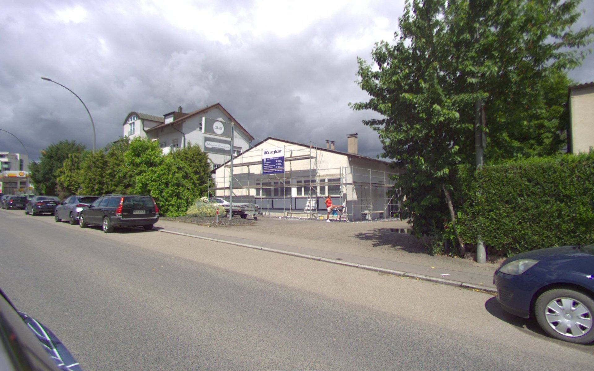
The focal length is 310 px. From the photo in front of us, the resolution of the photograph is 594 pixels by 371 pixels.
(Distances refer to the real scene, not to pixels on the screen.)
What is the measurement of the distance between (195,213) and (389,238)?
10624mm

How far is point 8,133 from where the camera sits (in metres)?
41.0

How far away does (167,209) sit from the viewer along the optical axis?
18.2 meters

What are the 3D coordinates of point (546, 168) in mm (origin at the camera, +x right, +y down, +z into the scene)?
(5034, -300, 6121)

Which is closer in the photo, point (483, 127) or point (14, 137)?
point (483, 127)

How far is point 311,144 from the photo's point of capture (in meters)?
22.1

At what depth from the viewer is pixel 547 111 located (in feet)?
21.9

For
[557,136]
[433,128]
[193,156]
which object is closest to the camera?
[433,128]

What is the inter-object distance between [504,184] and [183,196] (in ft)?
54.7

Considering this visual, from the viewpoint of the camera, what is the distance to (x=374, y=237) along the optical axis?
10328mm

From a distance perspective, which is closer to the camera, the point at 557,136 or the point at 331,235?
the point at 331,235

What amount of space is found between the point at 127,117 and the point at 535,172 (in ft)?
156

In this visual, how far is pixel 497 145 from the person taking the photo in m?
7.54

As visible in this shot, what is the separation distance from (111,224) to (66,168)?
26.2 meters

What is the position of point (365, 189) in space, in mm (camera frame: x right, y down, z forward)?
(5473, 380, 23024)

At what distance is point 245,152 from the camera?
28335 mm

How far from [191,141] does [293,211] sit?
21.1 m

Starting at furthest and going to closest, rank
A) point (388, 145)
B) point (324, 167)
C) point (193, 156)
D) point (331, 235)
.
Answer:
point (193, 156) > point (324, 167) > point (331, 235) > point (388, 145)

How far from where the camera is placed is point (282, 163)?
23827 mm

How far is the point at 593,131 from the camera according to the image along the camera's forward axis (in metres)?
12.5

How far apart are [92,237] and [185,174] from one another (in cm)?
998

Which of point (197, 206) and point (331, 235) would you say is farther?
point (197, 206)

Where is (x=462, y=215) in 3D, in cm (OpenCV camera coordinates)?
(391, 69, 709)
